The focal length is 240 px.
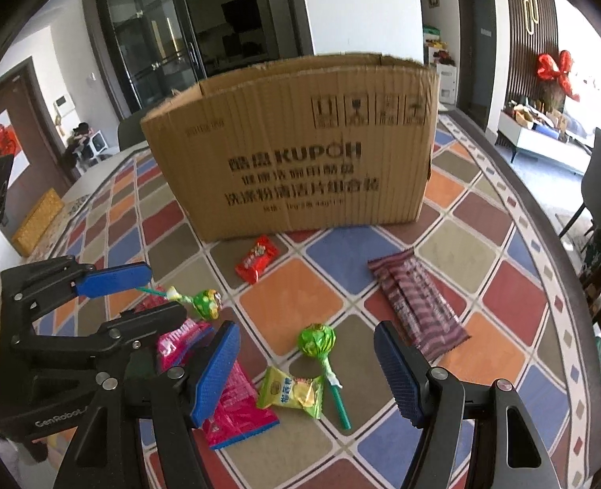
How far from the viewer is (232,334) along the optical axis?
0.107 metres

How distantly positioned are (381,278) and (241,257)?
0.435 feet

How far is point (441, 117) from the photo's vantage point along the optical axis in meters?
0.424

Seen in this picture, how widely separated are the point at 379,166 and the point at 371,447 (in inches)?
7.97

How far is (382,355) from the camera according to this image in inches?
3.94

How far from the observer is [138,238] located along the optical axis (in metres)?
0.298

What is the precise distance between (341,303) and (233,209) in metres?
0.127

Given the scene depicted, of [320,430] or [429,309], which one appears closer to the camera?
[320,430]

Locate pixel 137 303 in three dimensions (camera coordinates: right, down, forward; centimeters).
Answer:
(-18.1, 6.2, 22.1)

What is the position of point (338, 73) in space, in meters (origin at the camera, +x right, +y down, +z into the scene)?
(0.023, -0.108, 0.126)

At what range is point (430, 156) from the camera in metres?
0.167

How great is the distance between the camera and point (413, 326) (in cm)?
15.5

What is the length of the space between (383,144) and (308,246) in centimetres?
11.6

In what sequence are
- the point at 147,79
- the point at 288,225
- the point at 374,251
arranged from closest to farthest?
the point at 374,251, the point at 288,225, the point at 147,79

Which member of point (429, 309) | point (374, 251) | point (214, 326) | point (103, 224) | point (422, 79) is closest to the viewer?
point (422, 79)

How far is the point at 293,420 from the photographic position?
0.435 ft

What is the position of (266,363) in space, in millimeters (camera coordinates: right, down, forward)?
(-26, 87, 164)

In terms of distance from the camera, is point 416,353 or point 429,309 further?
point 429,309

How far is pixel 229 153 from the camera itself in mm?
173

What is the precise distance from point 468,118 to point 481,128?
0.337 m

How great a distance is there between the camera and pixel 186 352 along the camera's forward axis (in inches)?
6.31

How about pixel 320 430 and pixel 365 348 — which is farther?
pixel 365 348

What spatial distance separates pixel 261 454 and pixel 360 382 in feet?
0.283
